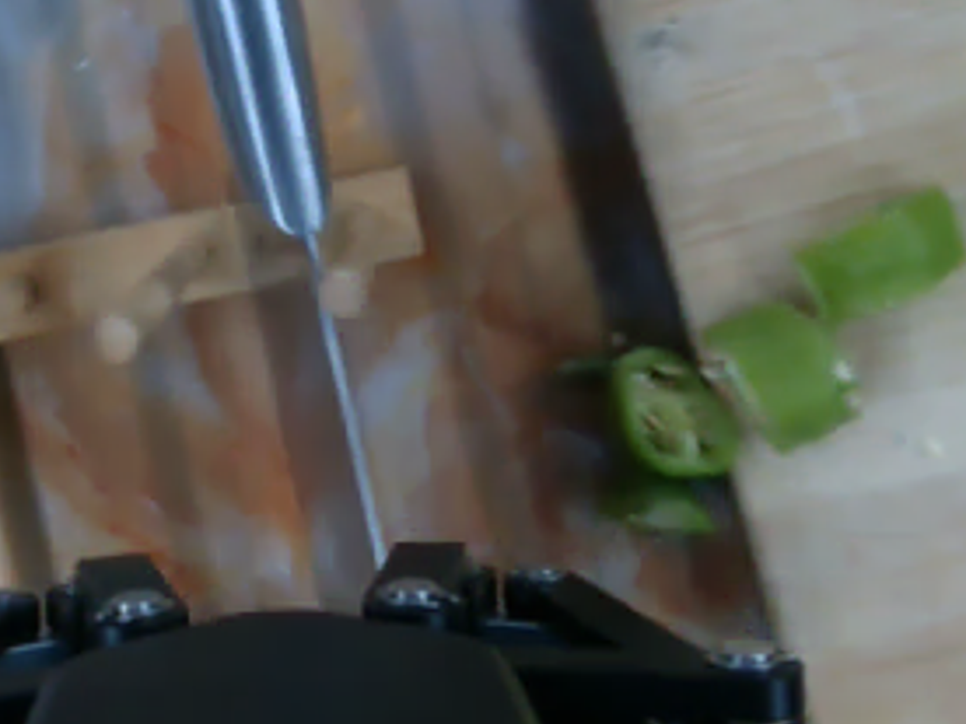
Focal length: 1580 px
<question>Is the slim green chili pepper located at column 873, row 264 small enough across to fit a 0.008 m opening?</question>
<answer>Nope</answer>
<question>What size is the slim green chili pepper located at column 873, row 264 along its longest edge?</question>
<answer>Around 0.04 m</answer>
